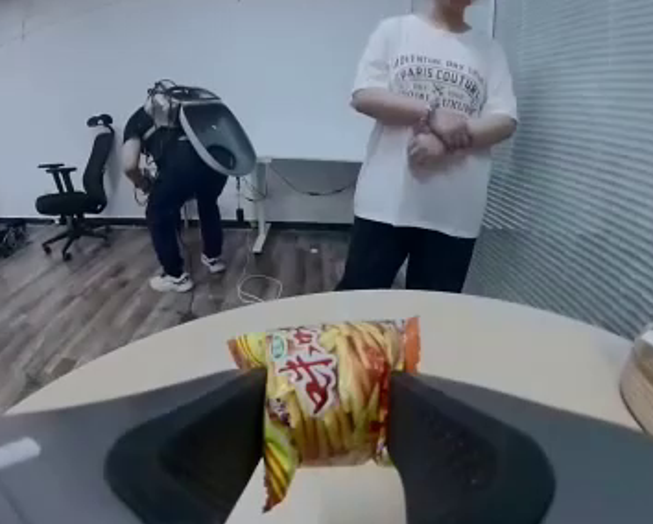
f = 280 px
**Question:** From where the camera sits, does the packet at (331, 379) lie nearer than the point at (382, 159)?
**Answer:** yes

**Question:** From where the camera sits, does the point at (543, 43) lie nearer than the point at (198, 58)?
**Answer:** yes

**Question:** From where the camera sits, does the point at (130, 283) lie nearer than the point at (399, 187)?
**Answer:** no

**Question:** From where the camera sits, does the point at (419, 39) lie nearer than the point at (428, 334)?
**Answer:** no

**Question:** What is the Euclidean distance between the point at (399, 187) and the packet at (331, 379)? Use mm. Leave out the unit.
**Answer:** 713

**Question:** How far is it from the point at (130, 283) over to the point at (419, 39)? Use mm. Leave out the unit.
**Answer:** 2010

